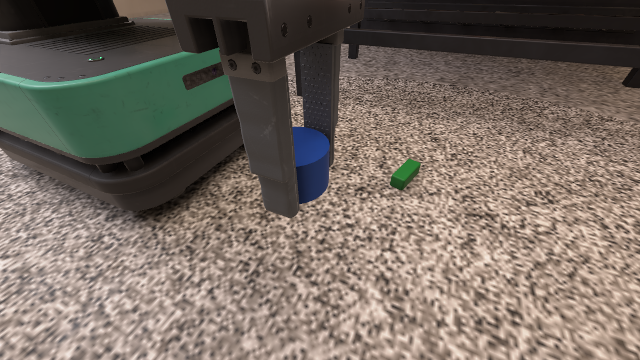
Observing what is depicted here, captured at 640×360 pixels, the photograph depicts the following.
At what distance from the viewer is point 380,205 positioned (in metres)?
0.490

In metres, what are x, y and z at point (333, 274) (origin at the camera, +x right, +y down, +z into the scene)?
(0.020, 0.142, 0.380)

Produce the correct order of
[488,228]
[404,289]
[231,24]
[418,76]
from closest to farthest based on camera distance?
[231,24] → [404,289] → [488,228] → [418,76]

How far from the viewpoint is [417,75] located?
3.565ft

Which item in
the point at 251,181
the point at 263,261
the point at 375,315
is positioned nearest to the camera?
the point at 375,315

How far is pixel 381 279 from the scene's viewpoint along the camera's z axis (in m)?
0.373

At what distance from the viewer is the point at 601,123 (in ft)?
2.400

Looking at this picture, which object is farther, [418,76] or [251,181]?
[418,76]

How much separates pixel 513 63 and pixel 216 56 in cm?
137.5

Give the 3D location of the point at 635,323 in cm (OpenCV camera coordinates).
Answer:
(40.3, 18.3, 32.2)

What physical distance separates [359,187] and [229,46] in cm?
45.4

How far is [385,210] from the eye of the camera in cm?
48.0

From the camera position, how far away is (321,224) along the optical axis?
455mm

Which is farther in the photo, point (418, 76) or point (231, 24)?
point (418, 76)

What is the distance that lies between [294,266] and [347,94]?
717mm

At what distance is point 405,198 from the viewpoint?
504mm

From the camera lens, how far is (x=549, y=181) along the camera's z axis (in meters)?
0.537

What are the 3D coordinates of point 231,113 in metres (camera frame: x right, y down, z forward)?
(-0.199, -0.149, 0.566)

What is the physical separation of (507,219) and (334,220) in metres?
0.314

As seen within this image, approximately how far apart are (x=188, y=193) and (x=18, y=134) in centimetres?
27.6

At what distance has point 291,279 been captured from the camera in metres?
0.375

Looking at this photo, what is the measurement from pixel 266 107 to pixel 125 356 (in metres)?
0.370

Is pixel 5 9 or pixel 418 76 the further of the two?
pixel 418 76
